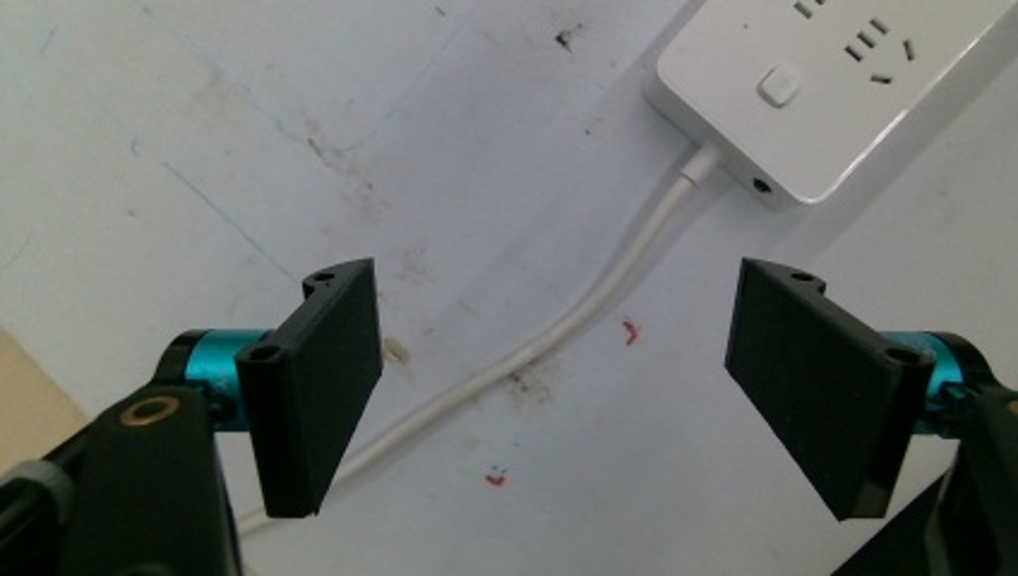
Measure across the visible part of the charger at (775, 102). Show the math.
Physical size ≈ 13.2 cm
Opposite edges: (651, 102), (963, 102)
Apparent size = 963 − 651 = 312 px
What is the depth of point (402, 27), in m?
0.24
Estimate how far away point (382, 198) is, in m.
0.25
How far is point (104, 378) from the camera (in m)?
0.27
